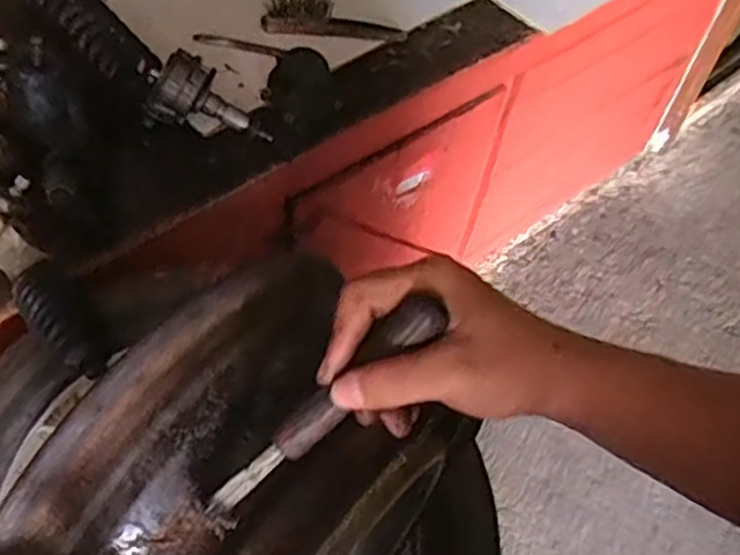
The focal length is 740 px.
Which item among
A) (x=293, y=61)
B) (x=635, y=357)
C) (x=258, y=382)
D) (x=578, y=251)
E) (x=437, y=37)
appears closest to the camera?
(x=635, y=357)

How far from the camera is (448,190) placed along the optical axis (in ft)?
4.220

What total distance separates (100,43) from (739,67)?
1746 mm

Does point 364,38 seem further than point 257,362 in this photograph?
Yes

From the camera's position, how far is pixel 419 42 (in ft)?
3.631

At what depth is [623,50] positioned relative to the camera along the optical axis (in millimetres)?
1537

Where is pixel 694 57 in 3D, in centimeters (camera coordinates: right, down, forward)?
(71.8, -48.9, 171.9)

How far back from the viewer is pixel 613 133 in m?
1.817

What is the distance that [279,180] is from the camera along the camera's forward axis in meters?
0.965

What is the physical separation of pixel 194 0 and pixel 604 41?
816 mm

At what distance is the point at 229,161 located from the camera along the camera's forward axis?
0.973m

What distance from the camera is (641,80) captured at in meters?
1.675

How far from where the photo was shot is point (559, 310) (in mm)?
1651

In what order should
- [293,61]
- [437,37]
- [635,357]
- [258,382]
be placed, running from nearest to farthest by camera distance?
1. [635,357]
2. [258,382]
3. [293,61]
4. [437,37]

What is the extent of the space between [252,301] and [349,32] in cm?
74.7

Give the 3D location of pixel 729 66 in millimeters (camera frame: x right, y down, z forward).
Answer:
(953, -561, 2066)

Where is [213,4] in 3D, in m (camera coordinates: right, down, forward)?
(-0.227, -0.394, 1.074)

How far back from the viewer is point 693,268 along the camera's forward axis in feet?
5.855

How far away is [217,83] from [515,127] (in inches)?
33.29

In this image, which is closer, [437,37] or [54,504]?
[54,504]

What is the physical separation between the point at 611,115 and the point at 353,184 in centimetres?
88.5

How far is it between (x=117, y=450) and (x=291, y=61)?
71.5 centimetres

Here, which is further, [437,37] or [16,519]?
[437,37]
